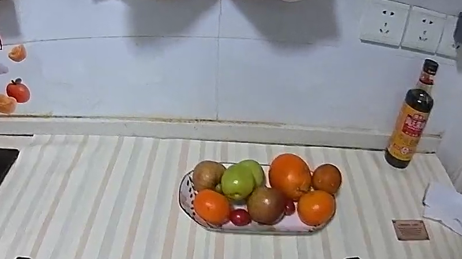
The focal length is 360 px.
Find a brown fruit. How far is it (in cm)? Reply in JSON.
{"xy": [265, 203], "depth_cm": 53.9}
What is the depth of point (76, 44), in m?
0.64
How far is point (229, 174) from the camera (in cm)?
55.9
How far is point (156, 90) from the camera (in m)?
0.70
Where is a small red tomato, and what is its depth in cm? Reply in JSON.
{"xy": [18, 91], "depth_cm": 72.3}
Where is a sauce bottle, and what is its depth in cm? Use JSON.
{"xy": [419, 102], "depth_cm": 57.4}
